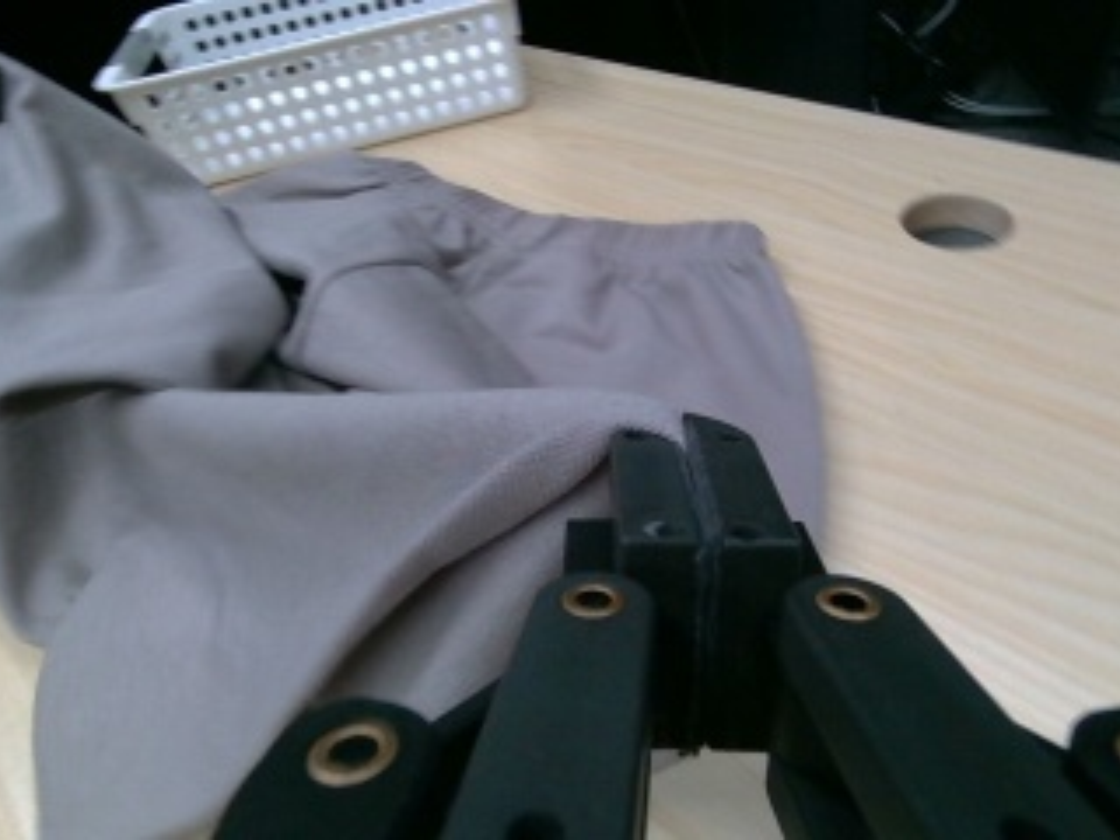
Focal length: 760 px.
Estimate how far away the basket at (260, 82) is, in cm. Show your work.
Real span ≈ 25.1 cm
Edges: (106, 91), (523, 91)
Span in pixels = 523 - 106 = 417 px
Distance = focal length × real span / span in pixels = 760 × 25.1 / 417 = 45.7 cm
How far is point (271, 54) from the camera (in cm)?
45.6
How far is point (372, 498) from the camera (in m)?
0.197
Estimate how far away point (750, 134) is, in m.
0.451
